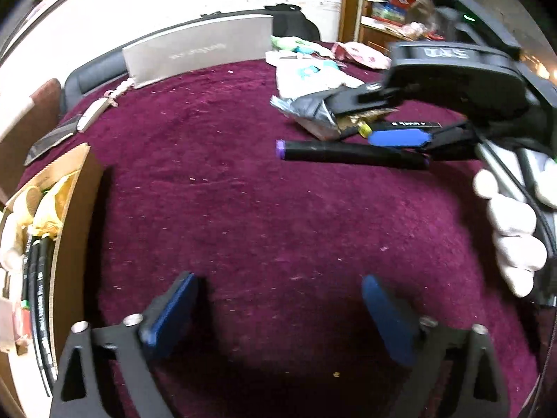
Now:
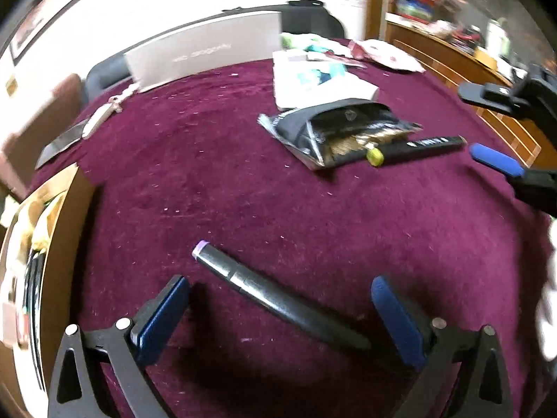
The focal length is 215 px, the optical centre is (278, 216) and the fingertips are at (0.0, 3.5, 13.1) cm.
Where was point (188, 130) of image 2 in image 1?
[199, 116]
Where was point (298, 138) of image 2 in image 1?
[316, 113]
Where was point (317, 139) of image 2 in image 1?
[331, 114]
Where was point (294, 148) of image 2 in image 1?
[313, 122]
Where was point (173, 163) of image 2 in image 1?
[192, 142]
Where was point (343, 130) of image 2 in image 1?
[347, 109]
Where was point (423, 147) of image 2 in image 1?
[404, 126]
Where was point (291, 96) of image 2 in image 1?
[293, 88]
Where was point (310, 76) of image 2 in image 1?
[308, 71]
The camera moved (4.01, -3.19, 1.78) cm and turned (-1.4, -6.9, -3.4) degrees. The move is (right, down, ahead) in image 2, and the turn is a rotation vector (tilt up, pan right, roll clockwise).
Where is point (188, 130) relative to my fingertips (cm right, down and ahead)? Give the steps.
Same point in image 1: (199, 116)
Lens distortion: large, but it has little effect on this depth
With the camera's turn undone = (199, 116) rotated by (1.4, 6.9, 3.4) degrees = (233, 109)
Disparity in x = 233 - 188 = 45 px
Pixels from centre = 233 - 278 = -45 px
Depth = (focal length * move right - pixels from centre * move ahead) / disparity = (215 * 4.01 - (-45) * 1.78) / 45 = (862.15 - (-80.1)) / 45 = 942.25 / 45 = 20.9 cm
Right of the camera ≈ -9.9 cm
Down from the camera ≈ -9.5 cm
Offset = (right, down, depth) - fingertips = (-9.9, -9.5, 20.9) - (0.0, 3.5, 13.1) = (-9.9, -13.0, 7.8) cm
Is that point where the fingertips would close? no
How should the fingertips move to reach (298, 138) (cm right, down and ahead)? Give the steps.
Same point in image 1: (316, 113)
Lens distortion: small
With the camera's turn undone = (316, 113) rotated by (1.4, 6.9, 3.4) degrees = (351, 106)
Disparity in x = 351 - 298 = 53 px
Pixels from centre = 351 - 278 = 73 px
Depth = (focal length * move right - pixels from centre * move ahead) / disparity = (215 * 4.01 - 73 * 1.78) / 53 = (862.15 - 129.94) / 53 = 732.21 / 53 = 13.8 cm
Right of the camera ≈ 1.3 cm
Down from the camera ≈ -5.2 cm
Offset = (right, down, depth) - fingertips = (1.3, -5.2, 13.8) - (0.0, 3.5, 13.1) = (1.3, -8.7, 0.7) cm
Is that point where the fingertips would close? no
